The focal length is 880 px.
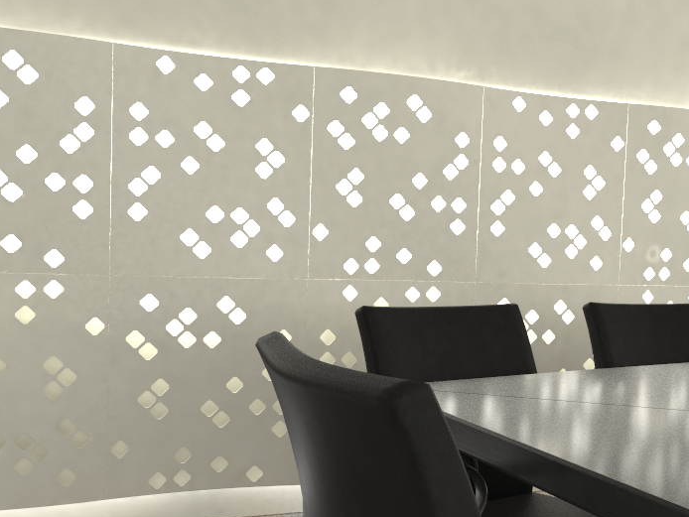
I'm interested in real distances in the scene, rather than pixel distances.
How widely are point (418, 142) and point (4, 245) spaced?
50.8 inches

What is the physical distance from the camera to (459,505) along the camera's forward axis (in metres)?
0.72

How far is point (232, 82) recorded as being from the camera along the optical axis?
2.66 m

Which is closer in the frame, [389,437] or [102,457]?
[389,437]

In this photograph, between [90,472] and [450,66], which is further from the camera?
[450,66]

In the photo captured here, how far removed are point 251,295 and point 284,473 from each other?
1.89 feet

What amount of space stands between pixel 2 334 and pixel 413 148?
136 centimetres

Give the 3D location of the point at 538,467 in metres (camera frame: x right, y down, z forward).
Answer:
(0.20, 0.22, 0.91)

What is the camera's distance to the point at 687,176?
10.7 ft

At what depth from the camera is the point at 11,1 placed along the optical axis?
8.11 ft

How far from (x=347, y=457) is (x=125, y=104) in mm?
1927

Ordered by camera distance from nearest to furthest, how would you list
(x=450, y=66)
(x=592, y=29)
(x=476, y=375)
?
(x=476, y=375), (x=450, y=66), (x=592, y=29)

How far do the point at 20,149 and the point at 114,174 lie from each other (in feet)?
0.86

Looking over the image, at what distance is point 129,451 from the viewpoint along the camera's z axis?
2.56m

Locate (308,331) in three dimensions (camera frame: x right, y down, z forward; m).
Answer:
(-0.11, 0.23, 2.74)

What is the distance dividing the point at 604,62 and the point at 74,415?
85.4 inches

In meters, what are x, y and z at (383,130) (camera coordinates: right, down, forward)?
(0.13, -0.42, 2.89)

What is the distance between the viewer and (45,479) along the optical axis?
96.7 inches

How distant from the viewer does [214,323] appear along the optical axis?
2.62m

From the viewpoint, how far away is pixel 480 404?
1180mm

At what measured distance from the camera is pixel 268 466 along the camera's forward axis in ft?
8.92

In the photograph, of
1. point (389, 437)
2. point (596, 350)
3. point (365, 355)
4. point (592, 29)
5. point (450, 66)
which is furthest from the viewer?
point (592, 29)

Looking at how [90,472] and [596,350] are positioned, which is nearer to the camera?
[596,350]
